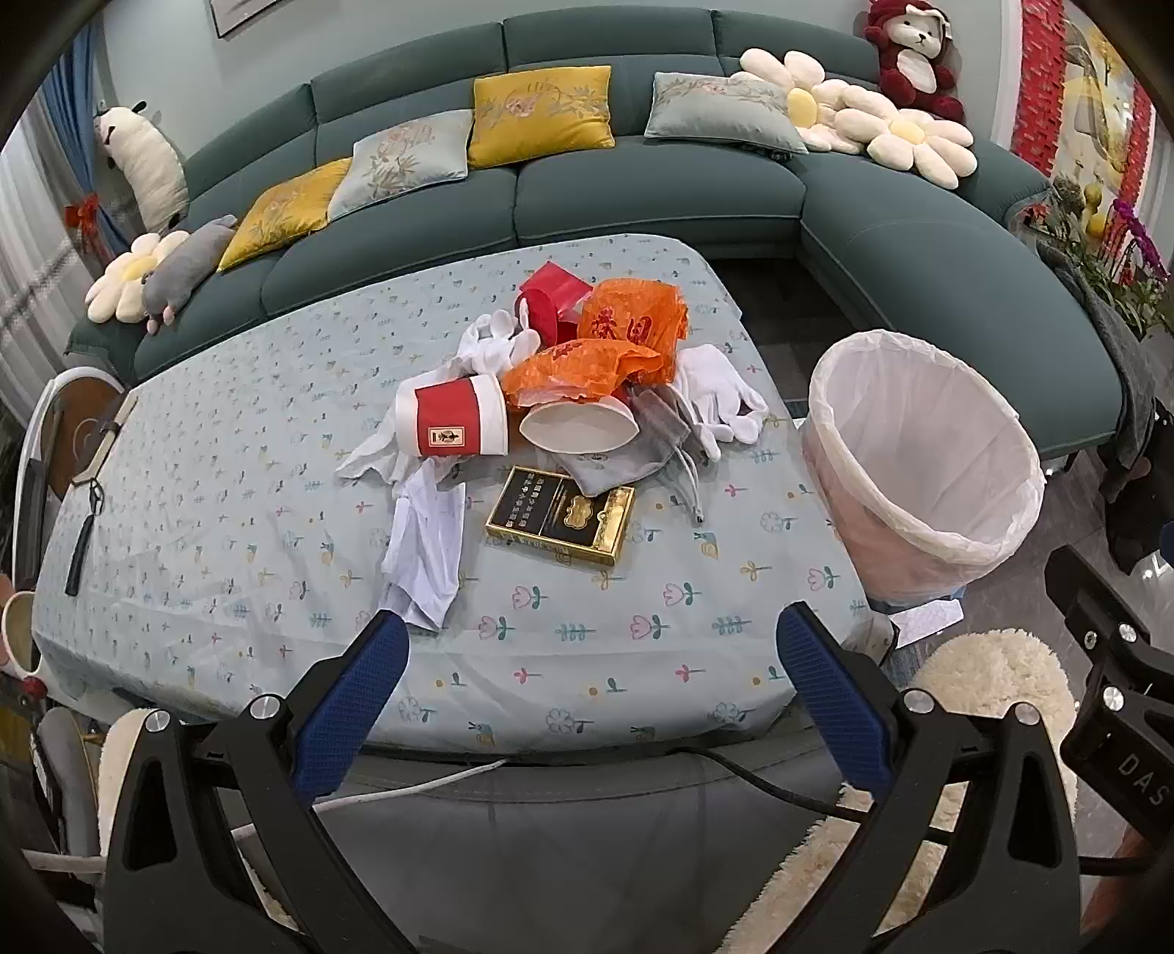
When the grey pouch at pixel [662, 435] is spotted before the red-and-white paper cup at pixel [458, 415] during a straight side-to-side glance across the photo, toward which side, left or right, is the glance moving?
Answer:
left
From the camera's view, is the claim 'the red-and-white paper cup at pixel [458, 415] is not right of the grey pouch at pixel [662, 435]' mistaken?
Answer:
no
